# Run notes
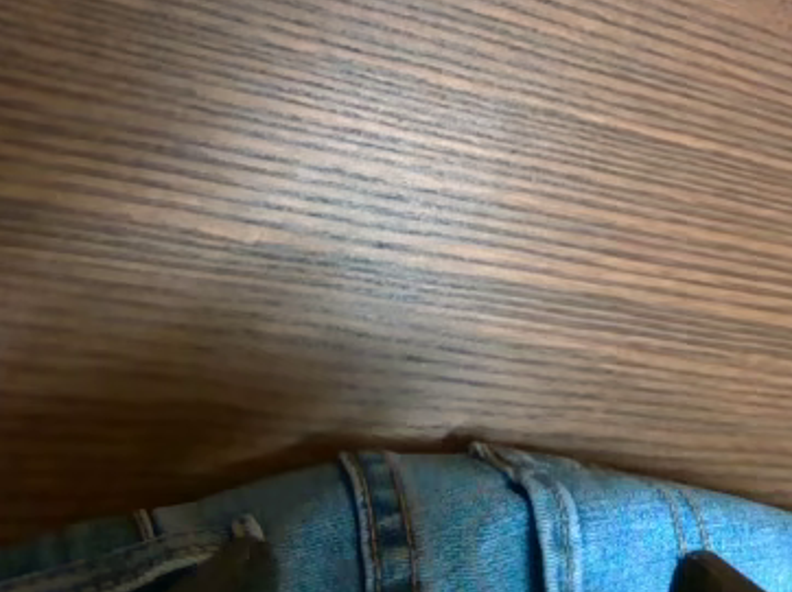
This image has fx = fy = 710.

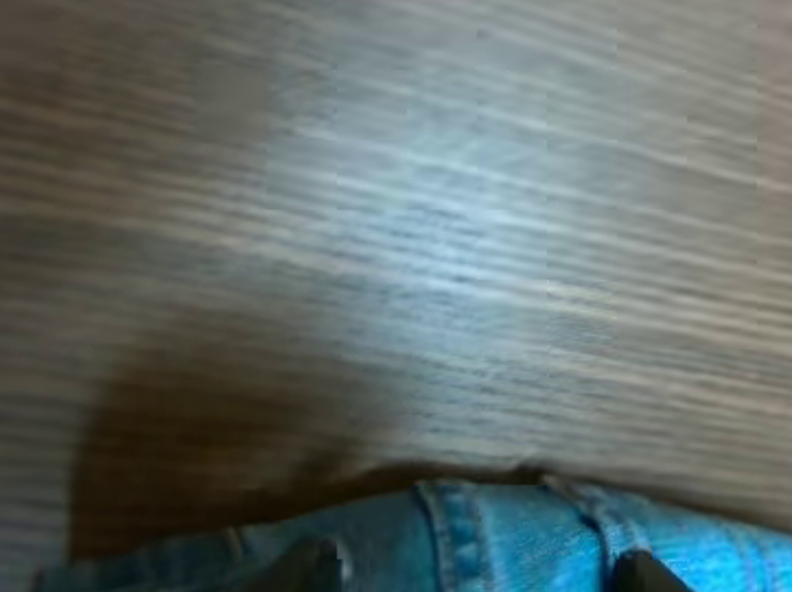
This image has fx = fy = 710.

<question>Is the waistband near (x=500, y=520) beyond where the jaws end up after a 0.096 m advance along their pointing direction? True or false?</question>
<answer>False.</answer>
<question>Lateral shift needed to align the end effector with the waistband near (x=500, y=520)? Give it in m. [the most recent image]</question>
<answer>Right: 0.005 m.</answer>
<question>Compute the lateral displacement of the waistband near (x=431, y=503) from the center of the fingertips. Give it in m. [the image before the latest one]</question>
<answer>Left: 0.009 m.</answer>
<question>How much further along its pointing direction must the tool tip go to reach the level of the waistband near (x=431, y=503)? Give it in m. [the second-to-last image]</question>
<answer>0.040 m.</answer>
